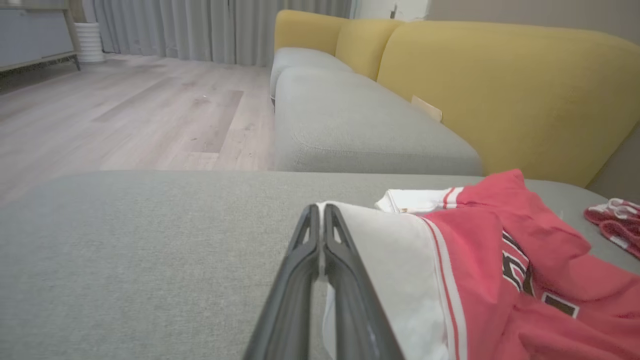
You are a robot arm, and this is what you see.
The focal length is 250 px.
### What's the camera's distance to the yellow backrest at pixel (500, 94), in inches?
roughly 27.0 in

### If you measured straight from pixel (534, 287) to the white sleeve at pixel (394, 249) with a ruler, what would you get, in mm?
roughly 179 mm

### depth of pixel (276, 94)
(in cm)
roughly 128.3 cm

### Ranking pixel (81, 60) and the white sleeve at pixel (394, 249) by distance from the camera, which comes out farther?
pixel (81, 60)

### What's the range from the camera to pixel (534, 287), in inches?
roughly 8.3 in

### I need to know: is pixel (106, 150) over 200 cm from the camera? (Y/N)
N

